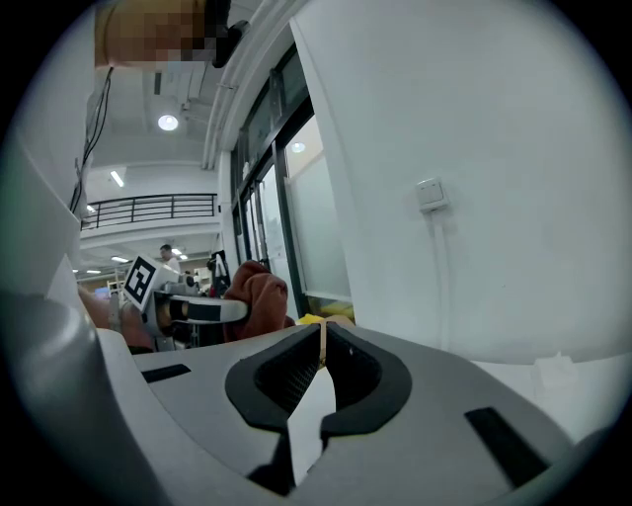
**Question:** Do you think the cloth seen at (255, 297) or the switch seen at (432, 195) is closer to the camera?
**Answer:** the cloth

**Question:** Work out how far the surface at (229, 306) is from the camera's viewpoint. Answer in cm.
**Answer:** 16.1 cm

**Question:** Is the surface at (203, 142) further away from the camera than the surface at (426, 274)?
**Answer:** yes

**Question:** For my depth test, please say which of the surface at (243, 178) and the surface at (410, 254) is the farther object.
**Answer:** the surface at (243, 178)

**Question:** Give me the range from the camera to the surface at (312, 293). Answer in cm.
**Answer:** 141.8 cm

